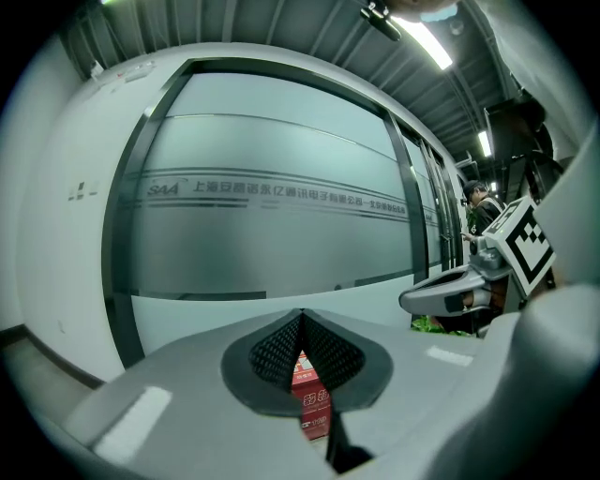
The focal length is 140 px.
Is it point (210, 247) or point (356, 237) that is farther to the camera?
point (356, 237)

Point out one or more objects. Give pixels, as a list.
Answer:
- red box (312, 398)

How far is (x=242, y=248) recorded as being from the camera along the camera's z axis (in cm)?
60.9

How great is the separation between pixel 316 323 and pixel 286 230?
620 millimetres

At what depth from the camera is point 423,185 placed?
50.75 inches

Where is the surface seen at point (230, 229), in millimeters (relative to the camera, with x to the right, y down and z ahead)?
(-314, -43, 601)

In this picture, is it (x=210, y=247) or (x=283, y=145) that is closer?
(x=210, y=247)

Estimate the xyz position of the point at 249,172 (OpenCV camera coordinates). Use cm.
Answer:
(-25.4, -34.0, 66.1)

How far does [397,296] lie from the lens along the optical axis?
93.1 centimetres

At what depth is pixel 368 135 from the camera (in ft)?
3.415

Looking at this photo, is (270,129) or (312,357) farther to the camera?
(270,129)

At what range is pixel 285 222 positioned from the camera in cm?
69.4

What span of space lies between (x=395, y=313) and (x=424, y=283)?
1.084 meters

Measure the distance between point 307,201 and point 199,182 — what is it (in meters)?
0.556

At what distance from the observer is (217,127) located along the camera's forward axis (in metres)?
0.618

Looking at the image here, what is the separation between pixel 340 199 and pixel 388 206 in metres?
0.476

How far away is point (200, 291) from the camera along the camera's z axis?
1.710ft

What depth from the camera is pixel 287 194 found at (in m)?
0.714
